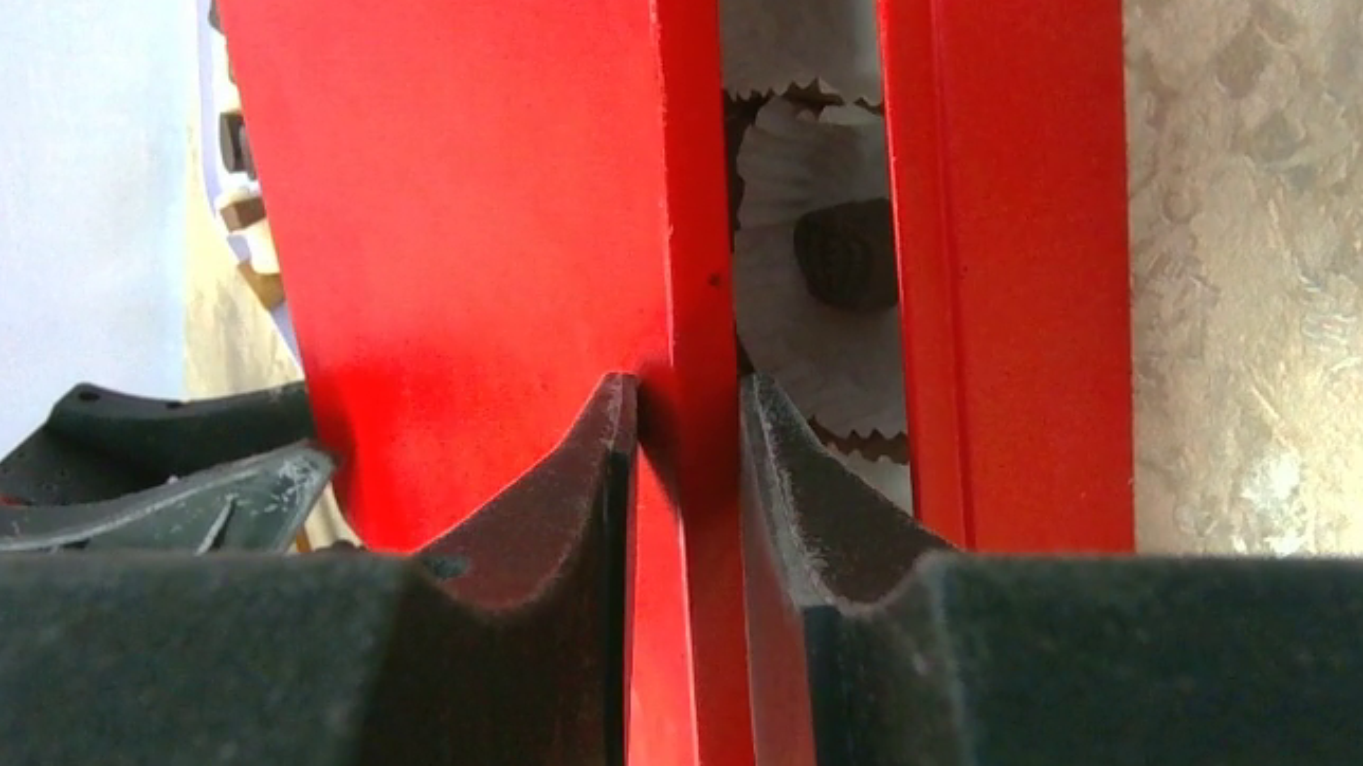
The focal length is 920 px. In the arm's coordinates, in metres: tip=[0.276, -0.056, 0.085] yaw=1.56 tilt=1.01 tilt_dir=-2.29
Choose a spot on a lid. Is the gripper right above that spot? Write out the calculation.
Lid: pixel (468, 155)
Going straight down, the gripper lands at: (970, 298)
Offset right in the image: about -0.061 m
Offset up in the image: about 0.031 m
Image right, in the arm's axes = (cos(yaw), sin(yaw)) = (cos(1.56), sin(1.56)) = (0.011, 1.000)
Image up, in the arm's axes = (-sin(yaw), cos(yaw)) = (-1.000, 0.011)
Move = offset right * image right + offset up * image up = -0.061 * (0.011, 1.000) + 0.031 * (-1.000, 0.011) = (-0.032, -0.061) m
Goal = tip + move = (0.276, -0.056) + (-0.032, -0.061) = (0.244, -0.117) m
Distance to move = sqrt((-0.032)^2 + (-0.061)^2) = 0.069 m
Lined up (within 0.02 m)? 0.069 >= 0.02, so no
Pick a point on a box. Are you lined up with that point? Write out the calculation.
Box: pixel (1016, 155)
Going straight down, the gripper lands at: (970, 298)
Offset right in the image: about 0.031 m
Offset up in the image: about 0.038 m
Image right, in the arm's axes = (cos(yaw), sin(yaw)) = (cos(1.56), sin(1.56)) = (0.011, 1.000)
Image up, in the arm's axes = (-sin(yaw), cos(yaw)) = (-1.000, 0.011)
Move = offset right * image right + offset up * image up = 0.031 * (0.011, 1.000) + 0.038 * (-1.000, 0.011) = (-0.038, 0.031) m
Goal = tip + move = (0.276, -0.056) + (-0.038, 0.031) = (0.238, -0.025) m
Distance to move = sqrt((-0.038)^2 + 0.031^2) = 0.049 m
Lined up (within 0.02 m)? 0.049 >= 0.02, so no
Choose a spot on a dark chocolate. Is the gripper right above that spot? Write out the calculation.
Dark chocolate: pixel (849, 257)
Going straight down, the gripper lands at: (970, 298)
Offset right in the image: about -0.019 m
Offset up in the image: about 0.009 m
Image right, in the arm's axes = (cos(yaw), sin(yaw)) = (cos(1.56), sin(1.56)) = (0.011, 1.000)
Image up, in the arm's axes = (-sin(yaw), cos(yaw)) = (-1.000, 0.011)
Move = offset right * image right + offset up * image up = -0.019 * (0.011, 1.000) + 0.009 * (-1.000, 0.011) = (-0.009, -0.019) m
Goal = tip + move = (0.276, -0.056) + (-0.009, -0.019) = (0.267, -0.075) m
Distance to move = sqrt((-0.009)^2 + (-0.019)^2) = 0.021 m
Lined up (within 0.02 m)? 0.021 >= 0.02, so no
